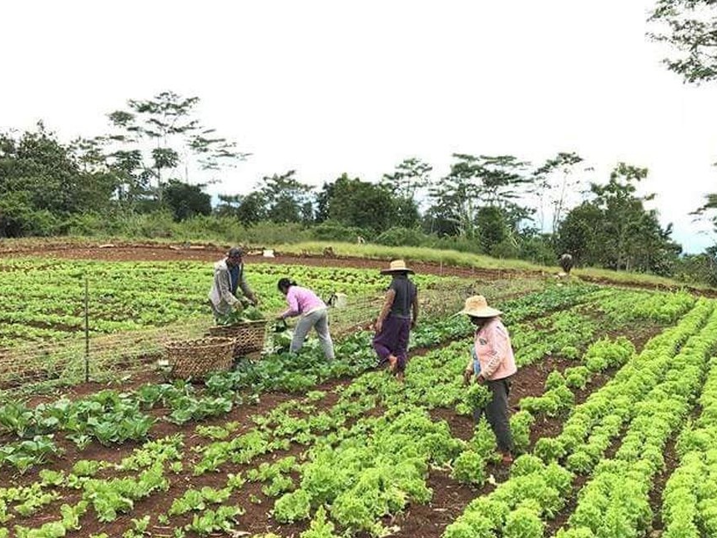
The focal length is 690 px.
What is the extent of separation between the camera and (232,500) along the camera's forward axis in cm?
643

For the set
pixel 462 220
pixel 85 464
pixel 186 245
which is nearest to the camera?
pixel 85 464

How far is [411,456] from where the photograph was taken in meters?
7.15

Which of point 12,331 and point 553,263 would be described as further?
point 553,263

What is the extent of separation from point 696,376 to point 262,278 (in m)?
16.8

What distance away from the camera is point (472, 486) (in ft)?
22.2

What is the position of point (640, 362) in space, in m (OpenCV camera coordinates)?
(4.96, 1.64, 11.73)

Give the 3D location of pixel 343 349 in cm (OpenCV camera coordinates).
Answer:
(-25, 147, 1250)

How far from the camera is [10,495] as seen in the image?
6.27 metres

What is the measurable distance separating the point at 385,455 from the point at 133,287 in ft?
53.7

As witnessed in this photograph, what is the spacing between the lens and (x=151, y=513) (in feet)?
20.2

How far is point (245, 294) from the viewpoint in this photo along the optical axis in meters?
11.6

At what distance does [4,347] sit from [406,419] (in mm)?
8845

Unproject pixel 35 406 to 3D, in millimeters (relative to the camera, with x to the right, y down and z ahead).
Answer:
(-4078, 1753, 9083)

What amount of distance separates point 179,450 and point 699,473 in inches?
216

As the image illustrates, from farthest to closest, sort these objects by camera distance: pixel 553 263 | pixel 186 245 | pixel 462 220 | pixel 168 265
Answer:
pixel 462 220, pixel 553 263, pixel 186 245, pixel 168 265

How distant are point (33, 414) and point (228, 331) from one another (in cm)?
333

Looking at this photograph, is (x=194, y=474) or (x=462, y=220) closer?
(x=194, y=474)

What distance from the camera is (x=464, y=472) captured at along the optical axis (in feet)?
22.2

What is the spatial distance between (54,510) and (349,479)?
2.55 metres

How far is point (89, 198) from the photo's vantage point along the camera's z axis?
4642 cm

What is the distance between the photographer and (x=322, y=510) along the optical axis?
5.36 metres

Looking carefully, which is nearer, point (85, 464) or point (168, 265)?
point (85, 464)
